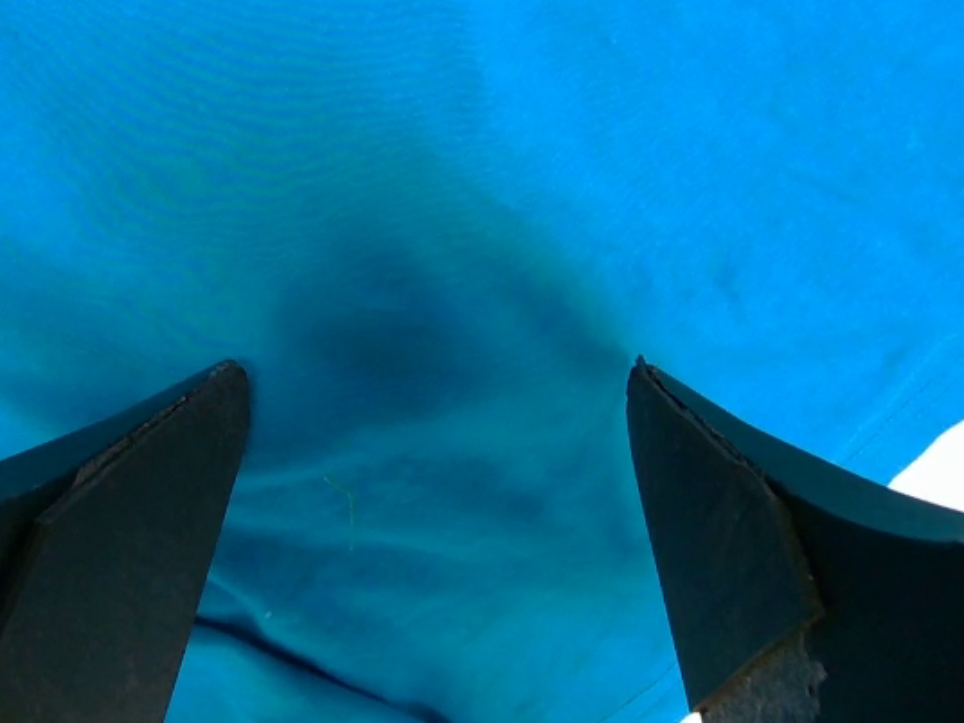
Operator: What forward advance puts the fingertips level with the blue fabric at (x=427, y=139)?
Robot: About 3.9 centimetres.
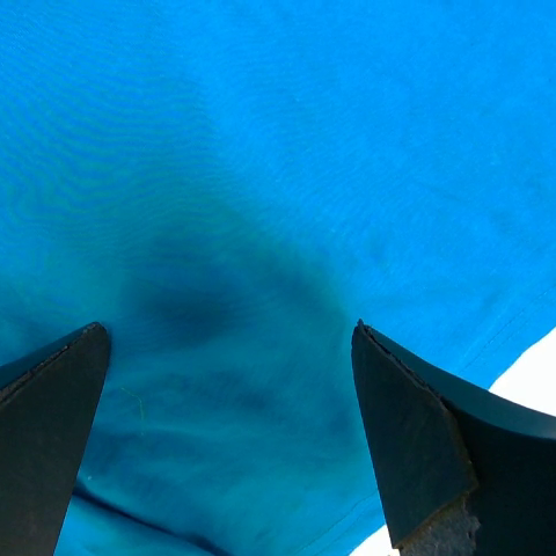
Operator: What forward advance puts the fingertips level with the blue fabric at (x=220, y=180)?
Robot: About 4.1 centimetres.
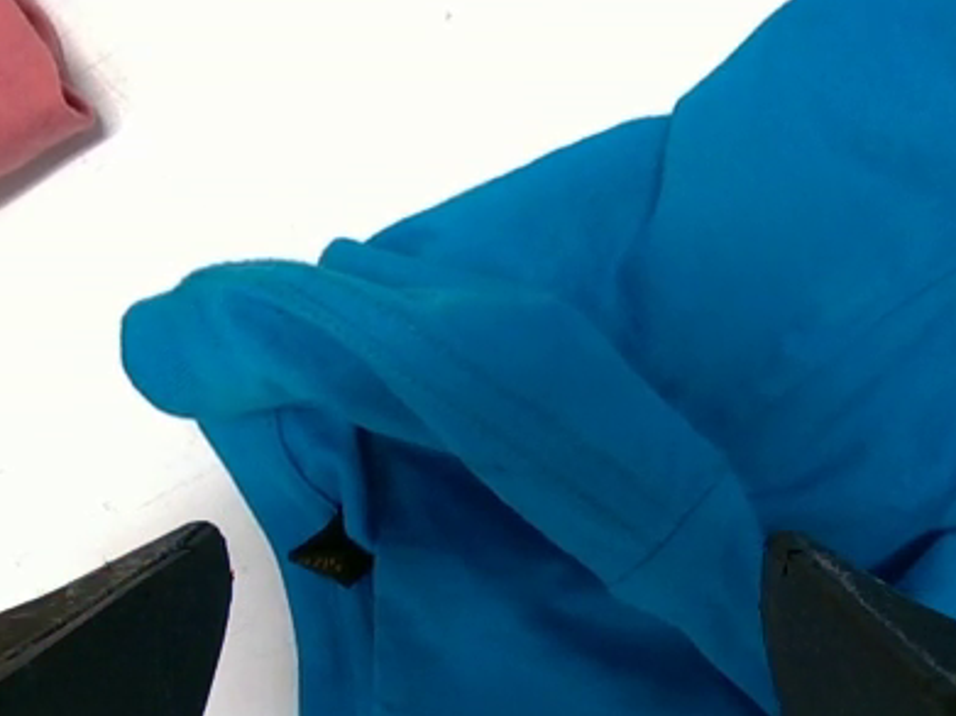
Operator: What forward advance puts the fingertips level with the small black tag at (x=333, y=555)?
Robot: About 4.0 centimetres.
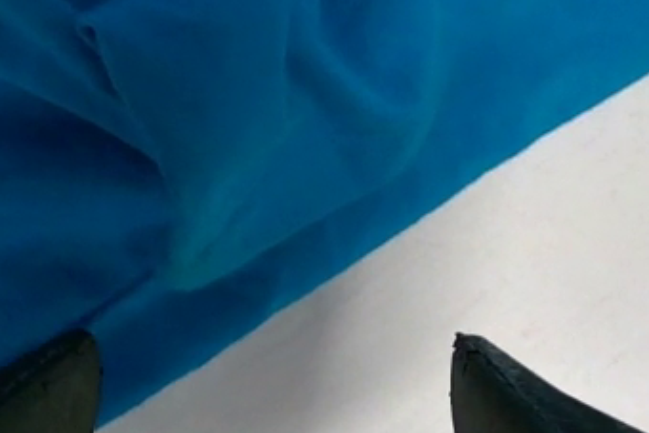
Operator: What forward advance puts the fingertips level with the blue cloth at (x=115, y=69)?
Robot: About 1.1 centimetres.
